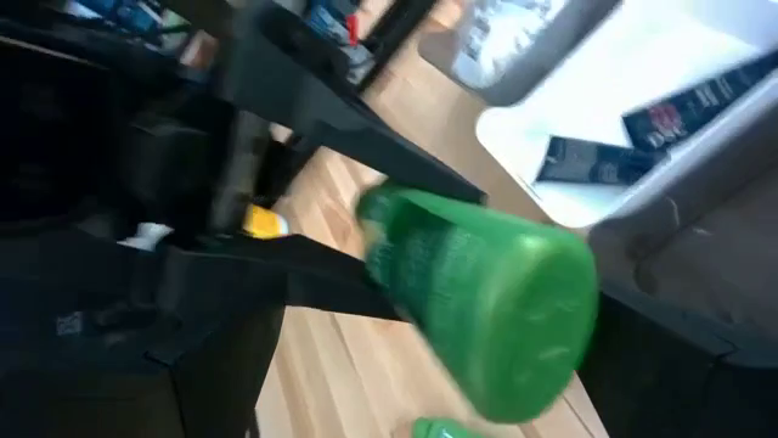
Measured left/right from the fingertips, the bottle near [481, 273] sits 0.3 inches right.
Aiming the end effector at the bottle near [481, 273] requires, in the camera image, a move up.
